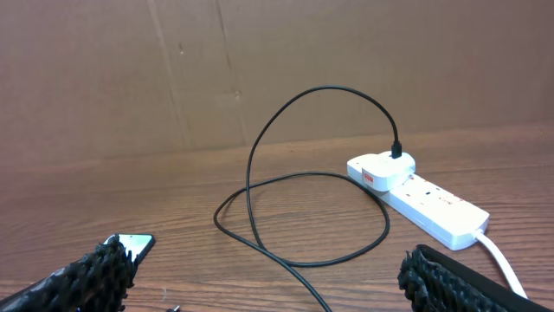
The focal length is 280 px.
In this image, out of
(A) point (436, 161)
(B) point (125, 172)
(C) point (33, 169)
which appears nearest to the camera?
(A) point (436, 161)

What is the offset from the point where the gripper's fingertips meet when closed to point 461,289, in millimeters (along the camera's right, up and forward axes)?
(48, 1, -24)

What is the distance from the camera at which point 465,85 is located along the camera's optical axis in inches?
21.38

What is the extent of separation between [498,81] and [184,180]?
0.632m

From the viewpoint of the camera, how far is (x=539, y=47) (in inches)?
19.72

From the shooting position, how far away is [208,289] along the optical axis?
309 millimetres

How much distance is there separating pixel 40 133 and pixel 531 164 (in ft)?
3.424

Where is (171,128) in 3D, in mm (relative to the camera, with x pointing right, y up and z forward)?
(-244, 62, 666)

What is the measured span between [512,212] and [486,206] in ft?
0.085

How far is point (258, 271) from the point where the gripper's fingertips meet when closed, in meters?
0.247

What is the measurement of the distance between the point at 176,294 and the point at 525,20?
0.694m

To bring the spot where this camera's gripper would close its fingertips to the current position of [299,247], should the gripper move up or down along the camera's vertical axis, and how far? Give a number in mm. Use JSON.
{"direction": "down", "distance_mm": 78}

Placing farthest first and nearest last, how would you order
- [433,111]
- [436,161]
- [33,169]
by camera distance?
[33,169]
[433,111]
[436,161]

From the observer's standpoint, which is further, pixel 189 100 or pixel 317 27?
pixel 189 100

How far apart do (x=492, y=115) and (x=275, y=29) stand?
0.467m

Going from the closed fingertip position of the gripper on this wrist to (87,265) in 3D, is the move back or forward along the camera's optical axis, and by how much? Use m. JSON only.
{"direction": "back", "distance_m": 0.021}

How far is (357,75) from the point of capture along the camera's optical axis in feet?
1.846

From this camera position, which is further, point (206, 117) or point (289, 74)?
point (206, 117)

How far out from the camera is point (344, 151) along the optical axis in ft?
1.823

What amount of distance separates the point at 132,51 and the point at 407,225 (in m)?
0.617

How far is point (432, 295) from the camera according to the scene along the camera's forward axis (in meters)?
0.084

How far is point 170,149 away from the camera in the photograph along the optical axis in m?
0.690

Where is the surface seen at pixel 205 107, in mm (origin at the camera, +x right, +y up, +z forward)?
(-155, 106, 633)

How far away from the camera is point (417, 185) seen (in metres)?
0.376

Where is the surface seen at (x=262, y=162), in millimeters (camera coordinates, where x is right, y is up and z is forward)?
(-24, -15, 565)

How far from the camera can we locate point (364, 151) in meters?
0.542

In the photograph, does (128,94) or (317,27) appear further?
(128,94)
